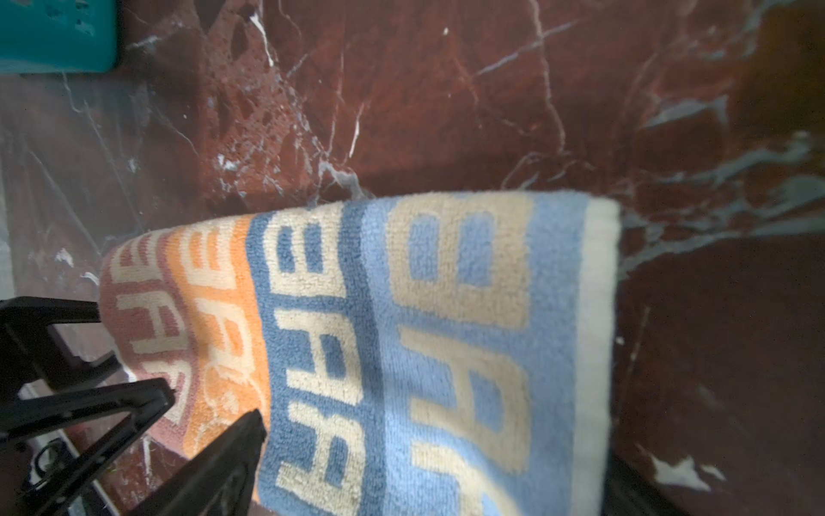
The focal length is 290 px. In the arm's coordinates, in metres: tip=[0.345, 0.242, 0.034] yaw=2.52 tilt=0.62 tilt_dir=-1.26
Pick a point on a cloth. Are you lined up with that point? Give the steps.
Cloth: pixel (408, 325)
Going straight down, the gripper lands at: (407, 415)
Error right in the picture ~ 0.004 m
Error up in the picture ~ 0.032 m
Picture right, in the arm's axes = (cos(yaw), sin(yaw)) = (cos(2.52), sin(2.52)) = (-0.813, 0.582)
Picture up, in the arm's axes = (-sin(yaw), cos(yaw)) = (-0.582, -0.813)
Move = error right * picture right + error up * picture up = 0.004 * (-0.813, 0.582) + 0.032 * (-0.582, -0.813) = (-0.022, -0.024) m
Target = tip + move = (0.345, 0.242) + (-0.022, -0.024) = (0.323, 0.218) m
Length of the move = sqrt((-0.022)**2 + (-0.024)**2) = 0.033 m
Lined up (within 0.02 m)? 0.033 >= 0.02, so no
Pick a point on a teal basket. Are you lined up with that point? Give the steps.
Teal basket: pixel (56, 35)
Going straight down, the gripper lands at: (407, 415)
Error right in the picture ~ -0.226 m
Error up in the picture ~ 0.166 m
Picture right, in the arm's axes = (cos(yaw), sin(yaw)) = (cos(2.52), sin(2.52)) = (-0.813, 0.582)
Picture up, in the arm's axes = (-sin(yaw), cos(yaw)) = (-0.582, -0.813)
Move = error right * picture right + error up * picture up = -0.226 * (-0.813, 0.582) + 0.166 * (-0.582, -0.813) = (0.087, -0.266) m
Target = tip + move = (0.345, 0.242) + (0.087, -0.266) = (0.432, -0.024) m
Length of the move = sqrt(0.087**2 + (-0.266)**2) = 0.280 m
Lined up (within 0.02 m)? 0.280 >= 0.02, so no
